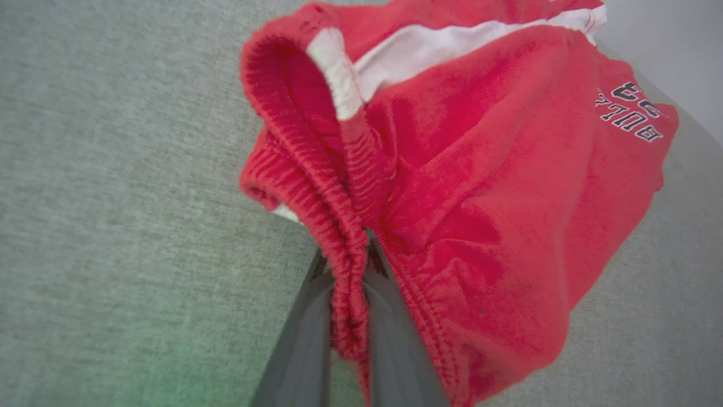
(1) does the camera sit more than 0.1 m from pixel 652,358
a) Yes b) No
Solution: a)
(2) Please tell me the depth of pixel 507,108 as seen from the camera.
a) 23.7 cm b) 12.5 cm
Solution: b)
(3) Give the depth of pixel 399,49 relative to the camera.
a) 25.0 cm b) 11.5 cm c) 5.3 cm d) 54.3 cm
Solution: b)
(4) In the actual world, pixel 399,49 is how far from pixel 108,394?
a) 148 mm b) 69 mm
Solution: a)
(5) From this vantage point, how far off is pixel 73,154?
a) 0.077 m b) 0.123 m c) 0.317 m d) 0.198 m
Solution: a)
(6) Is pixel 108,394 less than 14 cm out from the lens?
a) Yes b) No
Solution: a)
